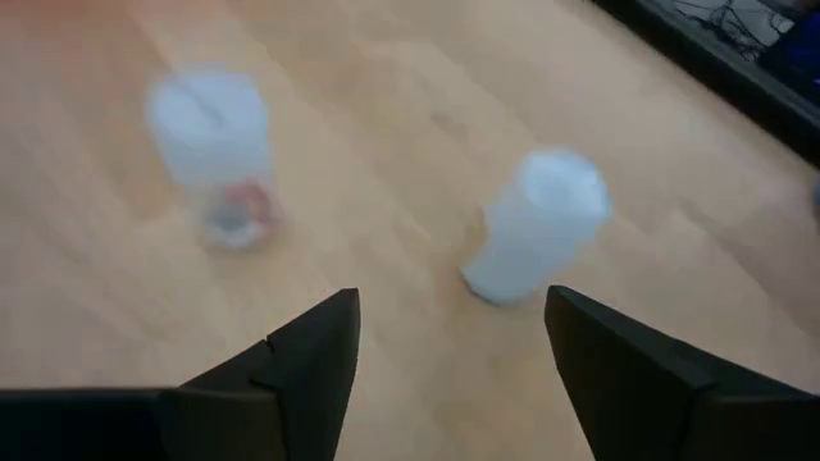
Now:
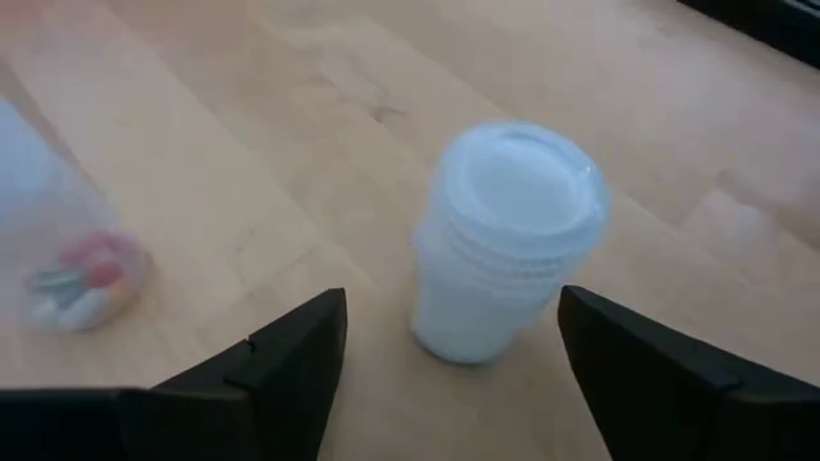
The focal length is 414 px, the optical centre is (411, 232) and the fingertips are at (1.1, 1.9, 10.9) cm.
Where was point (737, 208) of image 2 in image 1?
[689, 225]
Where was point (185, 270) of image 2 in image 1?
[307, 222]
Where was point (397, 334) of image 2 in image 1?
[451, 276]
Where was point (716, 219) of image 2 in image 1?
[674, 232]
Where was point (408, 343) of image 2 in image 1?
[458, 284]
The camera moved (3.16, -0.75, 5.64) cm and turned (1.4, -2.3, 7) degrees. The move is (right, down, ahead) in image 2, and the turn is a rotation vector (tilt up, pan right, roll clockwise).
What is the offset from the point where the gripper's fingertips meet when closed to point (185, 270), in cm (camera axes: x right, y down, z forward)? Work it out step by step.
Match in image 1: (307, 222)
Lens distortion: small
Corrected for the turn = (307, 222) rotated by (-1.4, 2.3, -7) degrees = (325, 244)
Disparity in x = 325 − 185 = 140 px
Pixels from centre = 325 − 411 = -86 px
Depth = (focal length × move right − pixels from centre × move ahead) ÷ disparity = (414 × 3.16 − (-86) × 5.64) ÷ 140 = (1308.24 − (-485.04)) ÷ 140 = 1793.28 ÷ 140 = 12.8 cm
Right of the camera = (x − centre x) × depth ÷ focal length = (185 − 411) × 12.8 ÷ 414 = -7.0 cm
Down from the camera = (y − centre y) × depth ÷ focal length = (270 − 232) × 12.8 ÷ 414 = 1.2 cm
Offset = (right, down, depth) − fingertips = (-7.0, 1.2, 12.8) − (1.1, 1.9, 10.9) = (-8.1, -0.7, 1.9) cm
Would closing now pinch that exact spot? no
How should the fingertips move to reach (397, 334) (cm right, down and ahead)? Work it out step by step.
Match in image 1: (451, 276)
Lens distortion: small
Corrected for the turn = (451, 276) rotated by (-1.4, 2.3, -7) degrees = (474, 280)
Disparity in x = 474 − 397 = 77 px
Pixels from centre = 474 − 411 = 63 px
Depth = (focal length × move right − pixels from centre × move ahead) ÷ disparity = (414 × 3.16 − 63 × 5.64) ÷ 77 = (1308.24 − 355.32) ÷ 77 = 952.92 ÷ 77 = 12.4 cm
Right of the camera = (x − centre x) × depth ÷ focal length = (397 − 411) × 12.4 ÷ 414 = -0.4 cm
Down from the camera = (y − centre y) × depth ÷ focal length = (334 − 232) × 12.4 ÷ 414 = 3.1 cm
Offset = (right, down, depth) − fingertips = (-0.4, 3.1, 12.4) − (1.1, 1.9, 10.9) = (-1.5, 1.2, 1.5) cm
Would closing now pinch that exact spot? maybe
